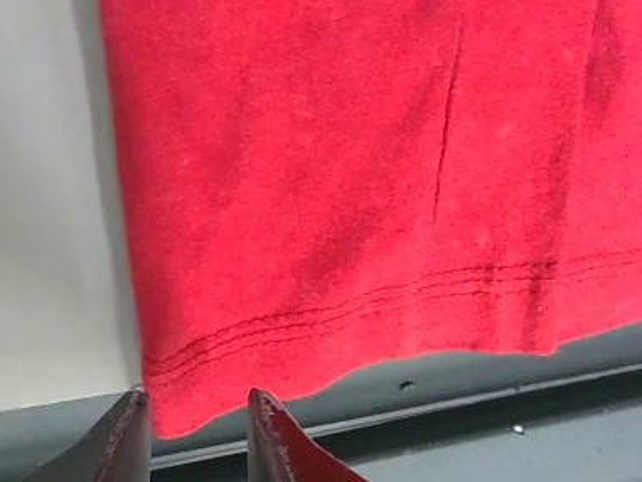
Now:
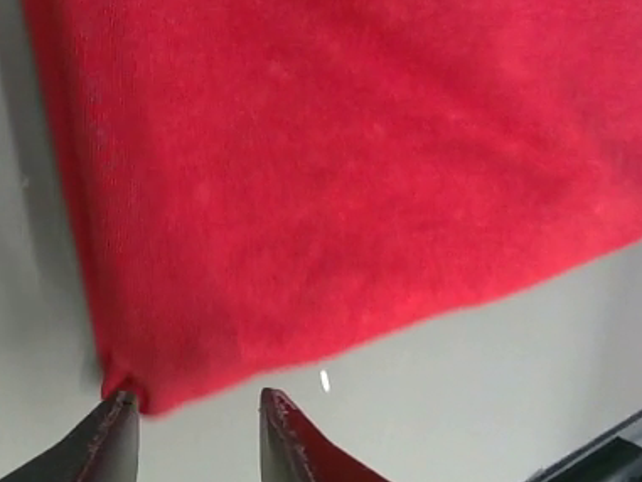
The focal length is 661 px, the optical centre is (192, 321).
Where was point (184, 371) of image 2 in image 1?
moved
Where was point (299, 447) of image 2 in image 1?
on the gripper
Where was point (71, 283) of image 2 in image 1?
moved
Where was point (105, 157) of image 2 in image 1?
moved
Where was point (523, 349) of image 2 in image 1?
out of view
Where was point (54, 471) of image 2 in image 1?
on the gripper
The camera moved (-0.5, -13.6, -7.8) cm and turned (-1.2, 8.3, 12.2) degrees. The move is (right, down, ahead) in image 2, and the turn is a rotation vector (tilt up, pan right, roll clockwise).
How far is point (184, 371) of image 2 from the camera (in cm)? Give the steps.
Match in image 1: it moved, so can't triangulate
Depth ≈ 17.4 cm
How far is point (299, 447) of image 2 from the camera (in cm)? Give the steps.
Match in image 1: it moves with the camera, so can't triangulate
Depth ≈ 10.6 cm
